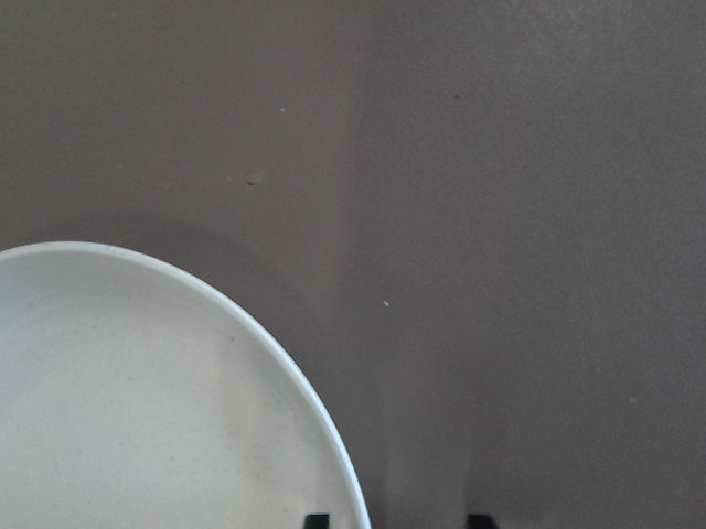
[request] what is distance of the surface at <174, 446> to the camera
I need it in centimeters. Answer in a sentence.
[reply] The surface at <174, 446> lies at roughly 17.4 centimeters from the camera.
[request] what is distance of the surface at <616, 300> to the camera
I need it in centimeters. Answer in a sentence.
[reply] The surface at <616, 300> lies at roughly 15.0 centimeters from the camera.
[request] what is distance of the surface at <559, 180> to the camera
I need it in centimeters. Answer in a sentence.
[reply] The surface at <559, 180> lies at roughly 15.5 centimeters from the camera.
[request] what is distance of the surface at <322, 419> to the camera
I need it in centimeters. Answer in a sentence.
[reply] The surface at <322, 419> lies at roughly 15.5 centimeters from the camera.
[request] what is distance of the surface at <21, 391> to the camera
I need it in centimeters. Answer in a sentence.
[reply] The surface at <21, 391> lies at roughly 18.6 centimeters from the camera.
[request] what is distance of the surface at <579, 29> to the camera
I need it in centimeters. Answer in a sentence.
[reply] The surface at <579, 29> lies at roughly 15.5 centimeters from the camera.
